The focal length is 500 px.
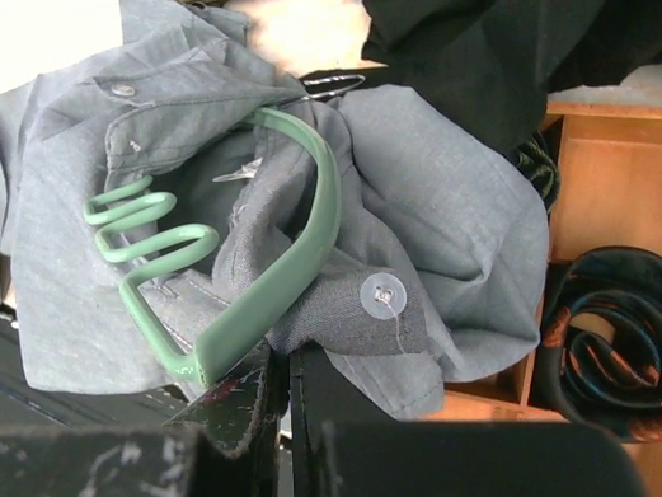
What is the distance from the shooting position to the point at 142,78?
10.82 inches

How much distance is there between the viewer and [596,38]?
212mm

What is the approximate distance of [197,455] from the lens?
3.1 cm

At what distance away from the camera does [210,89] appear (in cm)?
27.1

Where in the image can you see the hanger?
(327, 212)

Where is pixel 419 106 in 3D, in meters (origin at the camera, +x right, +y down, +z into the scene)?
(0.043, -0.069, 0.246)

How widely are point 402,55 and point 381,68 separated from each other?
0.018 meters

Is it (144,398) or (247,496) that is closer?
(247,496)

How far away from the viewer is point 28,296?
280 mm

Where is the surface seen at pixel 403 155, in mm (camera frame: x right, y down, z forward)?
(35, -45, 244)

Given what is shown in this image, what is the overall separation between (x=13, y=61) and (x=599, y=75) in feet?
1.551

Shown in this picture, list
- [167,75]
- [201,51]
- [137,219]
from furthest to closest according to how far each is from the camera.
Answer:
[201,51]
[167,75]
[137,219]

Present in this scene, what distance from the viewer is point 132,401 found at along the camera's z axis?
388 millimetres

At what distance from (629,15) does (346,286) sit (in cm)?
15.9

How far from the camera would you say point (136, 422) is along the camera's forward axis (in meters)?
0.386

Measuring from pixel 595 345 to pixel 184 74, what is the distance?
0.890 feet

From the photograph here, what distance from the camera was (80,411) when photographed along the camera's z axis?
39.7cm

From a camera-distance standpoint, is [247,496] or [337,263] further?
[337,263]
